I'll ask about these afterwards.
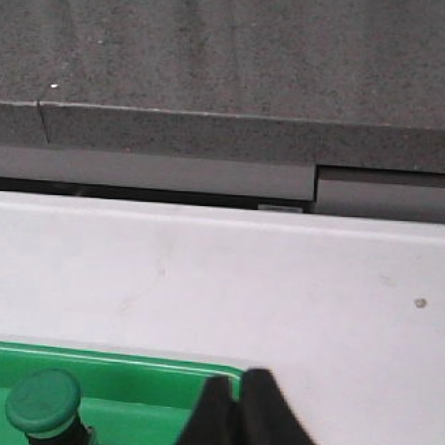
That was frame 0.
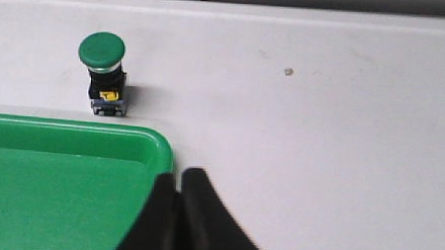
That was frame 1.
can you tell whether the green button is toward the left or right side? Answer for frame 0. Left
